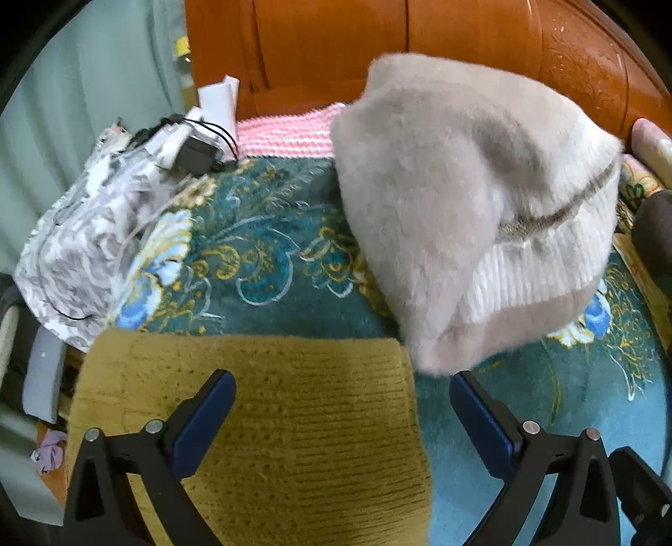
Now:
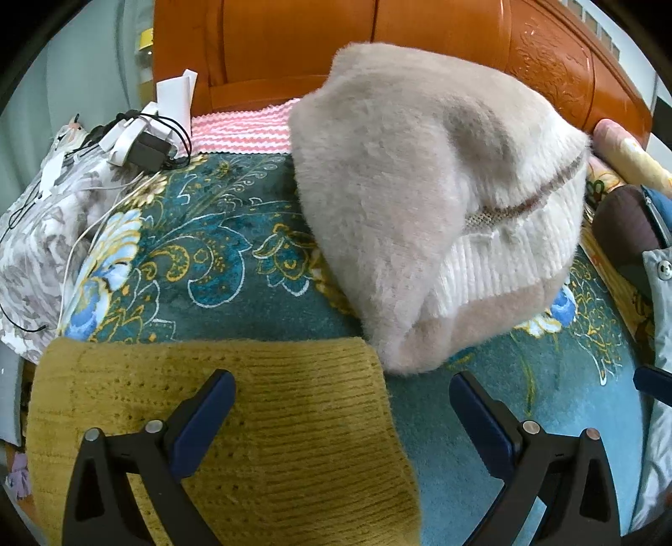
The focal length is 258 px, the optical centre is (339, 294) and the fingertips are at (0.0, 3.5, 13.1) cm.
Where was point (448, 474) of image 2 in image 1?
[468, 475]
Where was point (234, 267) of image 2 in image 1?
[282, 268]
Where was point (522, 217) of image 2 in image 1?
[553, 228]
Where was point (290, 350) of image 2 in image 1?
[328, 347]
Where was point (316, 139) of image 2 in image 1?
[355, 151]
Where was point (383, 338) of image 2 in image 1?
[416, 341]
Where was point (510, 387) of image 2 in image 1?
[536, 396]
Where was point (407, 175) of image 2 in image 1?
[439, 189]
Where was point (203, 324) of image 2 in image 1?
[252, 320]
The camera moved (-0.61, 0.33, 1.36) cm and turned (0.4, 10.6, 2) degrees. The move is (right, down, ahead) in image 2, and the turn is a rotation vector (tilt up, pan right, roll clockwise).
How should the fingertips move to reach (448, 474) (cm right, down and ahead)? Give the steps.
Match in image 1: (468, 475)
Lens distortion: too large to triangulate
Estimated depth: about 13.7 cm
Right of the camera: about 7.7 cm
Down from the camera: about 12.7 cm
From the fingertips = (right, down, depth) - fingertips = (7.7, 12.7, 13.7) - (0.0, 3.5, 13.1) = (7.7, 9.2, 0.6) cm
Would closing now pinch that exact spot? no
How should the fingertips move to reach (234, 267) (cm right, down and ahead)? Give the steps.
Match in image 1: (282, 268)
Lens distortion: small
Corrected for the turn = (282, 268) rotated by (-0.4, -10.6, -2) degrees = (228, 271)
Shift in x = 228 - 234 = -6 px, too small to triangulate
Estimated depth: about 22.7 cm
Right of the camera: about -9.9 cm
Down from the camera: about -2.6 cm
From the fingertips = (right, down, depth) - fingertips = (-9.9, -2.6, 22.7) - (0.0, 3.5, 13.1) = (-9.9, -6.1, 9.6) cm
Would closing now pinch that exact spot? no
